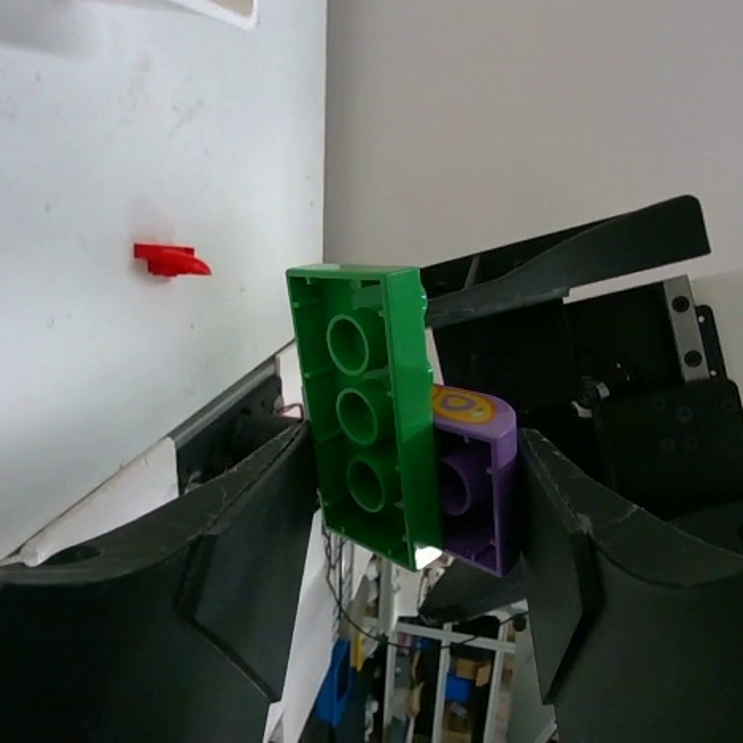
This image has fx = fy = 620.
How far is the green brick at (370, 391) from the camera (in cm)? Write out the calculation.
True size ≈ 6.4 cm
Edge pixels: (353, 266), (395, 561)
Size in the image = √((395 − 353)² + (561 − 266)²) = 298 px
Depth = focal length × true size / size in the image = 620 × 6.4 / 298 = 13.3 cm
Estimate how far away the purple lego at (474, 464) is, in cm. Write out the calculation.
True size ≈ 3.7 cm
Edge pixels: (474, 393), (476, 565)
Size in the image = √((476 − 474)² + (565 − 393)²) = 172 px
Depth = focal length × true size / size in the image = 620 × 3.7 / 172 = 13.3 cm
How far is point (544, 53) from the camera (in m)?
0.698
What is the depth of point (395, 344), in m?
0.121
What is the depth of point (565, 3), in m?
0.679
